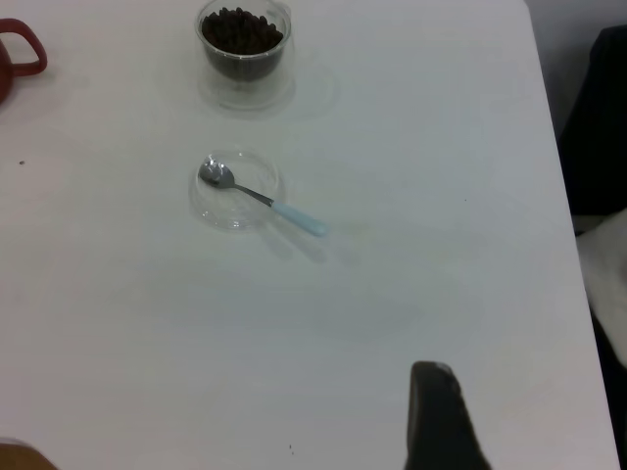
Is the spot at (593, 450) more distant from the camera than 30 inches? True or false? false
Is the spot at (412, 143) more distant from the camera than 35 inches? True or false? false
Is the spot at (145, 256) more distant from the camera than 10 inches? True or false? true
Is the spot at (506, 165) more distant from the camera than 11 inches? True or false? true
